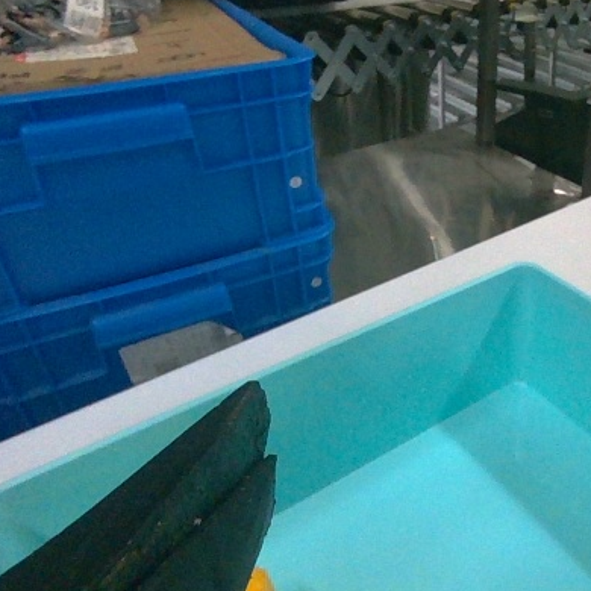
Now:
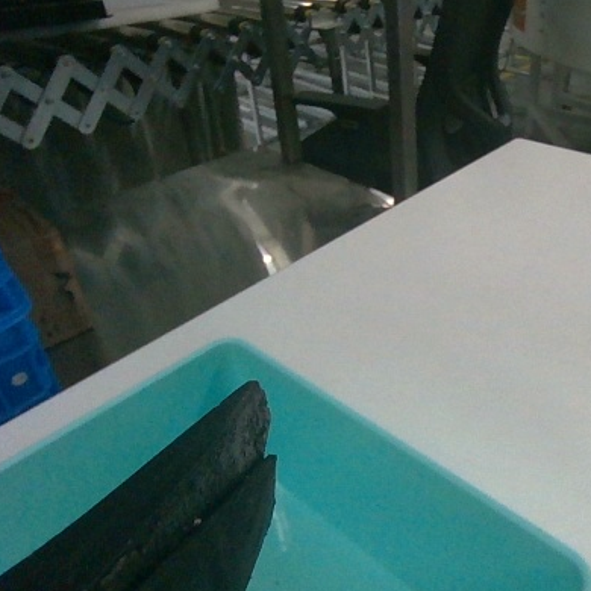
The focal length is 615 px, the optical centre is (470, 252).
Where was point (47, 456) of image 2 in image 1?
[405, 327]
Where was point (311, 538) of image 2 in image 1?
[578, 444]
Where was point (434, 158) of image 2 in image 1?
out of view
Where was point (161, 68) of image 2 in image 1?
[383, 48]
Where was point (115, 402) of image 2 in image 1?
[450, 297]
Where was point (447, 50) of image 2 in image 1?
out of view
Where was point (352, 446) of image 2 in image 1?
out of view
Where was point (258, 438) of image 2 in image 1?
on the gripper
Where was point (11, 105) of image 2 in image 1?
hidden
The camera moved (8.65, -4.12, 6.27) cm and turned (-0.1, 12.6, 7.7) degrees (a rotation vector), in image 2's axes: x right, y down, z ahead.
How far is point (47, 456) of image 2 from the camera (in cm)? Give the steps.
In image 1: (405, 327)
Lens distortion: small
With the camera's turn undone = (405, 327) rotated by (0.1, -12.6, -7.7) degrees = (274, 347)
Shift in x = 274 − 47 = 227 px
Pixels from centre = 274 − 470 = -196 px
Depth = (focal length × move right − pixels from centre × move ahead) ÷ shift = (615 × 8.65 − (-196) × 6.27) ÷ 227 = (5319.75 − (-1228.92)) ÷ 227 = 6548.67 ÷ 227 = 28.8 cm
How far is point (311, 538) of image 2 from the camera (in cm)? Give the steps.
In image 1: (578, 444)
Lens distortion: small
With the camera's turn undone = (578, 444) rotated by (0.1, -12.6, -7.7) degrees = (466, 432)
Shift in x = 466 − 311 = 155 px
Pixels from centre = 466 − 470 = -4 px
Depth = (focal length × move right − pixels from centre × move ahead) ÷ shift = (615 × 8.65 − (-4) × 6.27) ÷ 155 = (5319.75 − (-25.08)) ÷ 155 = 5344.83 ÷ 155 = 34.5 cm
